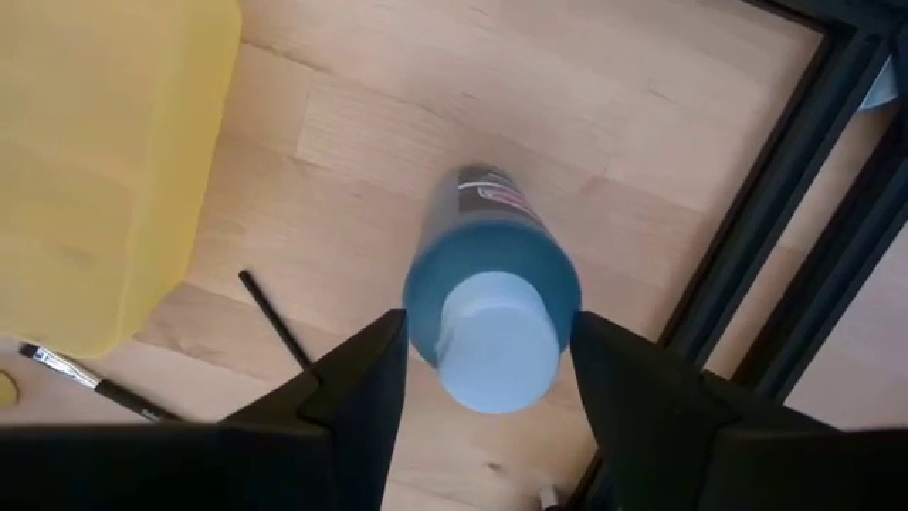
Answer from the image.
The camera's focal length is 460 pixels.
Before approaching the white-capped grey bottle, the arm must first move 0 centimeters to the left and 1 centimeter up.
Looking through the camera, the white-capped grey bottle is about 11 centimeters away.
